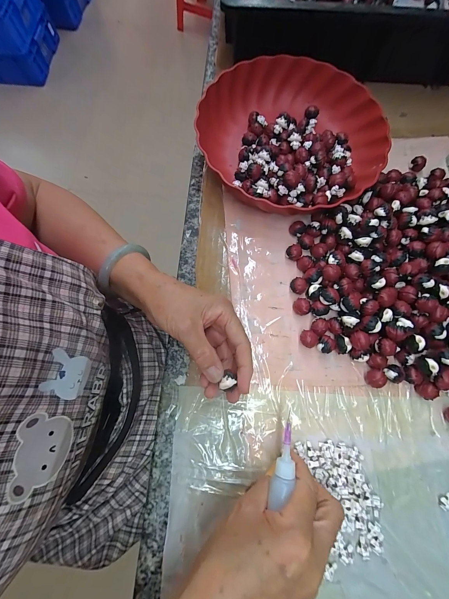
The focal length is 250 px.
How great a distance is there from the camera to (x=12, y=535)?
0.547ft

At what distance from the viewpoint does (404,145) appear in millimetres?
379

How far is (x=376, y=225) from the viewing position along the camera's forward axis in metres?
0.287

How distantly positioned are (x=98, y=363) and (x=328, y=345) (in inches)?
8.93

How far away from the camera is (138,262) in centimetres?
26.7

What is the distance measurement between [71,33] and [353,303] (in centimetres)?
275.3

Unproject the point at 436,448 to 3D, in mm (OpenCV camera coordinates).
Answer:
(226, 158, 260)

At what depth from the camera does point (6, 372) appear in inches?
6.20

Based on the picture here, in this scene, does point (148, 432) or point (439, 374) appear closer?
point (439, 374)

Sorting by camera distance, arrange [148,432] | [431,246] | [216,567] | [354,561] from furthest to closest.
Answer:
[148,432] > [431,246] > [354,561] > [216,567]

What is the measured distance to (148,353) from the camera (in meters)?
0.337

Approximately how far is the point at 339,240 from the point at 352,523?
293 millimetres

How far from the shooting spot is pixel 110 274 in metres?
0.270

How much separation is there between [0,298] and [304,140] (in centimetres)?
37.7

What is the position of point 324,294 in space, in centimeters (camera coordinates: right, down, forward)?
(11.2, -0.6, 27.3)

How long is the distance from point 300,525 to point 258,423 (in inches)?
3.68

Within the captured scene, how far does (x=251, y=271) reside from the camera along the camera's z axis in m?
0.311

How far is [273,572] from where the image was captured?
0.544 feet

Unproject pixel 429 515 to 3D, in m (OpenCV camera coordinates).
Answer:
(0.204, 0.213, 0.245)

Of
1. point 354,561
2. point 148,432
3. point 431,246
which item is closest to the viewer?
point 354,561

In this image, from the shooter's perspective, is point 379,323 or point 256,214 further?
point 256,214

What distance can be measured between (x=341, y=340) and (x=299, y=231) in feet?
0.465
